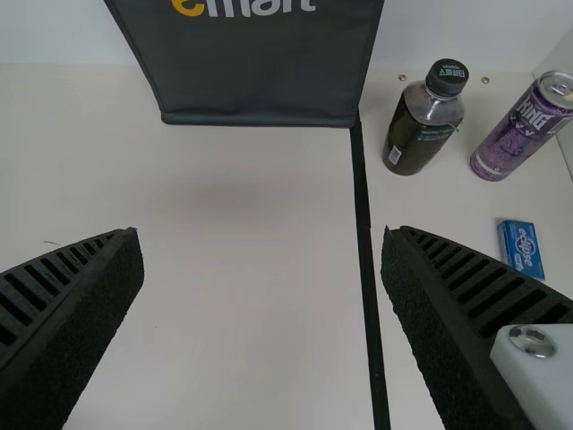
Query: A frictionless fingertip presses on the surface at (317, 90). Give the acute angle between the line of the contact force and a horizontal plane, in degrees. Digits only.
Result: 1
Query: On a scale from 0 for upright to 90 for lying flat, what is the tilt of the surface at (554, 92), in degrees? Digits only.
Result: 80
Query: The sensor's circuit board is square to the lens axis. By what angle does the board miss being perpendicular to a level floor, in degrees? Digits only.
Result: 65
